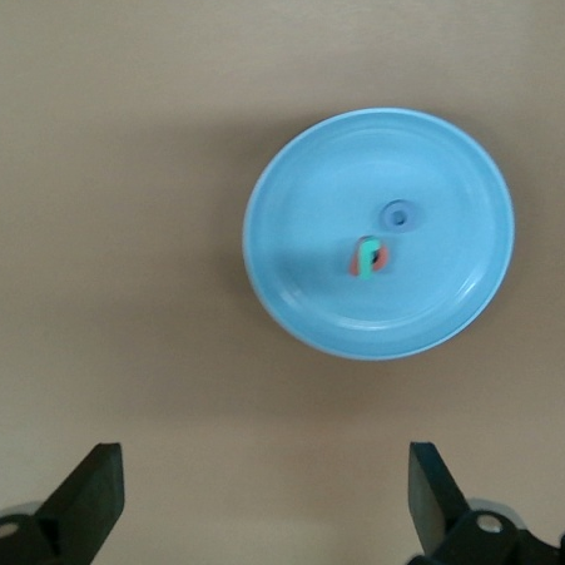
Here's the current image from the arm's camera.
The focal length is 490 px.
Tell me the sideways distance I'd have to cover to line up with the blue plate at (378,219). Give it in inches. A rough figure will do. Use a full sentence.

To line the gripper up with the blue plate at (378,219), it needs to move 3 in right.

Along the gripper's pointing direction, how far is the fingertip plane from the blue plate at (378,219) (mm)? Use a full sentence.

For the fingertips to be even with the blue plate at (378,219), the arm must advance 212 mm.

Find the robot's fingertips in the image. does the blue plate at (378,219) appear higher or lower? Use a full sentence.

The blue plate at (378,219) is higher in the image.

